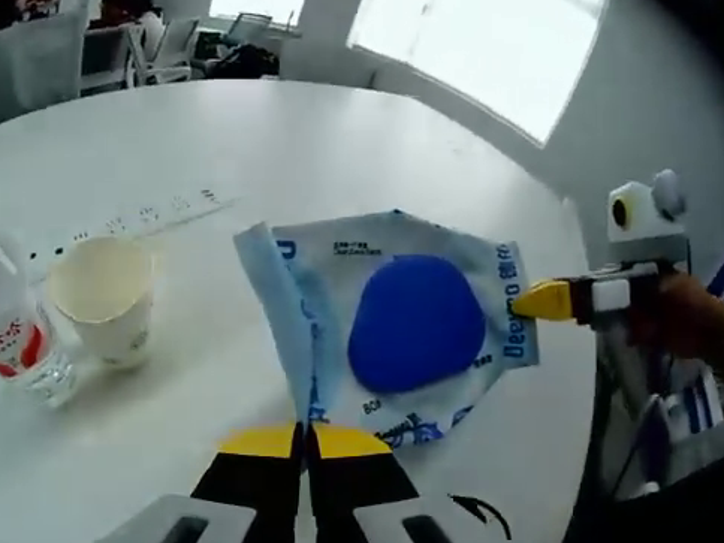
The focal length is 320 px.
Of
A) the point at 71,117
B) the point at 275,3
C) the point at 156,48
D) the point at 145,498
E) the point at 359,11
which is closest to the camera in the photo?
the point at 145,498

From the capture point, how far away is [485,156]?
3.188ft

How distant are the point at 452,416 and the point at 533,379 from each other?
0.23 meters

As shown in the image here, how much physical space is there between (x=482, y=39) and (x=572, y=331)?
2.31 metres

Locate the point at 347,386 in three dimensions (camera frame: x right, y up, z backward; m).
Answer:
(-0.006, -0.052, -0.136)

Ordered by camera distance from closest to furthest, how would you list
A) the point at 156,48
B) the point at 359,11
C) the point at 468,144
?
the point at 468,144 → the point at 156,48 → the point at 359,11

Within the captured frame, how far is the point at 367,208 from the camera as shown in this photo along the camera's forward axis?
0.45 m

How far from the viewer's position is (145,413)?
17.2cm

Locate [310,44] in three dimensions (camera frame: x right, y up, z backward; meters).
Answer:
(-0.433, 2.280, -2.552)

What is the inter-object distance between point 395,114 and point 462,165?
0.957ft

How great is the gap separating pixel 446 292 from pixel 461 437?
0.16 meters

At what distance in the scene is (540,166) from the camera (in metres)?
1.83

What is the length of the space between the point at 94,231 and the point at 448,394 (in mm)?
371

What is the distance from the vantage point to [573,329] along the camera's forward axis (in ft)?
1.48

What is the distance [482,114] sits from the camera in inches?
78.55

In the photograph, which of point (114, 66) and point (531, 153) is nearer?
point (114, 66)

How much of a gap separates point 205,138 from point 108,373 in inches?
16.30

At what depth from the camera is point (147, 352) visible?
0.20 m

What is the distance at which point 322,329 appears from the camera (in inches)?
5.36

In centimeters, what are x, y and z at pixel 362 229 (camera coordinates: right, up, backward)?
(0.0, 2.2, -16.3)

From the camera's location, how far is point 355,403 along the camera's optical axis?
0.443 ft

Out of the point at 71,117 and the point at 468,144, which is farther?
the point at 468,144

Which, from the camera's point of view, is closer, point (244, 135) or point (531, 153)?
point (244, 135)
